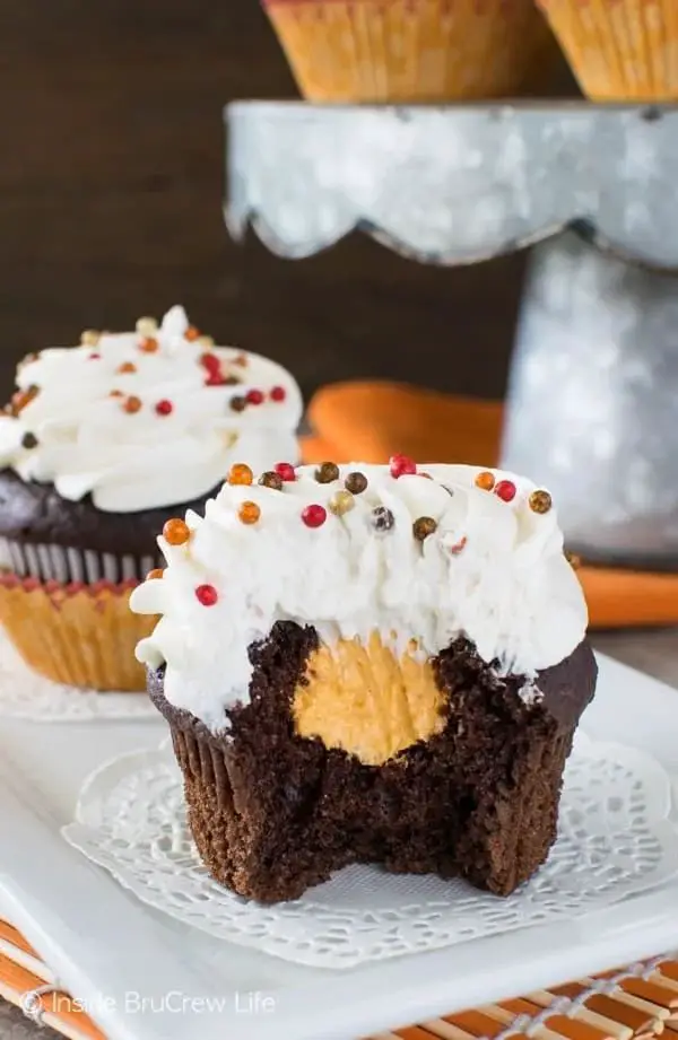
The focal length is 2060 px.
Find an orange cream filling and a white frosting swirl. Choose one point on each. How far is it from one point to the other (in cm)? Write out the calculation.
Orange cream filling: pixel (367, 699), depth ≈ 32.8 cm
White frosting swirl: pixel (362, 577), depth ≈ 32.2 cm
Difference in the image plane ≈ 2.0 cm
Depth difference = 32.8 - 32.2 = 0.6 cm
Total distance = √(difference in the image plane² + depth difference²) = √(2.0² + 0.6²) = 2.1 cm
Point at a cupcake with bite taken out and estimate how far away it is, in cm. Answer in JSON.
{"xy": [368, 673], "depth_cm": 32.7}
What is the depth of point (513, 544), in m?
0.327
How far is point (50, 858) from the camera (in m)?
0.328
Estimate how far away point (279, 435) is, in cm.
41.1
